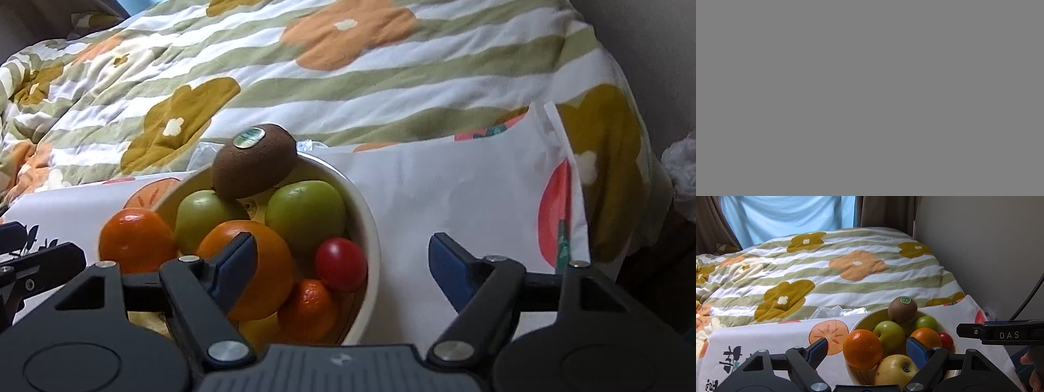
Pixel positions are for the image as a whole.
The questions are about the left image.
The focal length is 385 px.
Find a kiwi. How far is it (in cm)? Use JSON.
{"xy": [254, 167], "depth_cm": 24.9}
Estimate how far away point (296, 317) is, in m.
0.202
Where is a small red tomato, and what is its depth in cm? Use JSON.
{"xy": [341, 257], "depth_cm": 21.2}
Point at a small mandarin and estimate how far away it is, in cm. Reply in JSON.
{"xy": [309, 303], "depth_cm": 20.2}
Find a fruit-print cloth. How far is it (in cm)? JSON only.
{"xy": [463, 193], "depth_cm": 26.4}
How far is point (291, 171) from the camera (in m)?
0.267
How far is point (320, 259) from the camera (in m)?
0.215
